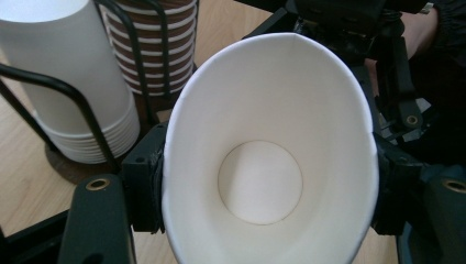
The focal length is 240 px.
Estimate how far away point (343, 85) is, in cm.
7.6
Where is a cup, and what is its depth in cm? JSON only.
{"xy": [264, 99], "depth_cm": 9.9}
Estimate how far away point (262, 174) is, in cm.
12.4
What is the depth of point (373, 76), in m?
0.146
